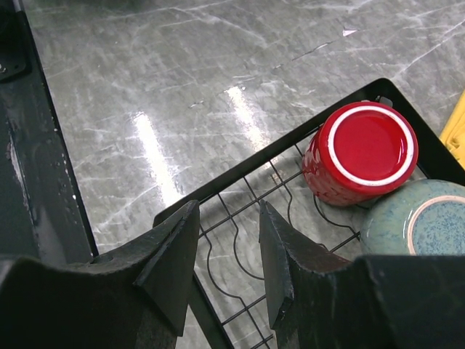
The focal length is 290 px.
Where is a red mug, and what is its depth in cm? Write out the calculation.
Location: (360, 155)
Edge pixels: (342, 107), (374, 196)
Apparent span = √((374 − 342)² + (196 − 107)²) = 95 px
Real span ≈ 8.0 cm
Depth = focal length × real span / apparent span = 290 × 8.0 / 95 = 24.4 cm
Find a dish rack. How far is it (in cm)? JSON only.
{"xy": [228, 303], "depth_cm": 32.1}
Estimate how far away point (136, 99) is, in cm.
39.7
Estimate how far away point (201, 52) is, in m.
0.403
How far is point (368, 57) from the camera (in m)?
0.375
